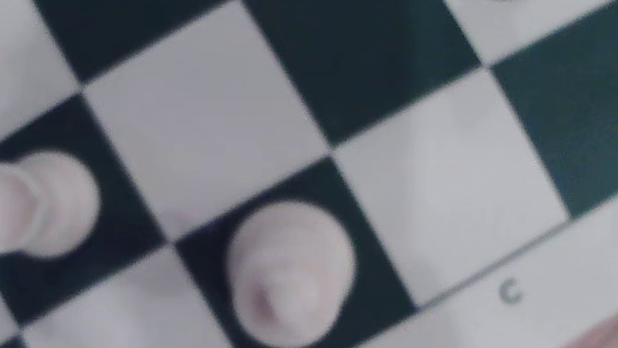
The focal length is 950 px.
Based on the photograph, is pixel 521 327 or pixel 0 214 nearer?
pixel 0 214

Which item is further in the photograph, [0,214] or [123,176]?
[123,176]

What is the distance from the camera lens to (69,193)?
0.568 feet

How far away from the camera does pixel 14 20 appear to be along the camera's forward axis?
18.6cm

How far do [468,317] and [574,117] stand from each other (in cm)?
4.7

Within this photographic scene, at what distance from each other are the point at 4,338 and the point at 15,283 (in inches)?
0.47

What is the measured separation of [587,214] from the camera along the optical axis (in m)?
0.187

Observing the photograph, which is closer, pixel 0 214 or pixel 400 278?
pixel 0 214

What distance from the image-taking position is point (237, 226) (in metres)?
0.186

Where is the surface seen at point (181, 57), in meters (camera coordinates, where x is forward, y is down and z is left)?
(0.186, -0.024, 0.025)

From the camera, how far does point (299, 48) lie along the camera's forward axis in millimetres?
187

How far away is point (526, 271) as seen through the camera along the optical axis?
0.613 ft

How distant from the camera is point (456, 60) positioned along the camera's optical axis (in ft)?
0.615

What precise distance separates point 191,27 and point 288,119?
2.7 cm

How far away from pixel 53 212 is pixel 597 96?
0.112 metres

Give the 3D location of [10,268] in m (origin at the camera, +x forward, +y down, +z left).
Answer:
(0.185, 0.019, 0.061)

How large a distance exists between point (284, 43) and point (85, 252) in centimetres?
5.8

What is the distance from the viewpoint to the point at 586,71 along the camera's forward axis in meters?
0.188

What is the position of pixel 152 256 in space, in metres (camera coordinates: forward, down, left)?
(0.186, 0.016, 0.031)

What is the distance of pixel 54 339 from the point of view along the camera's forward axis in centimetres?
18.5
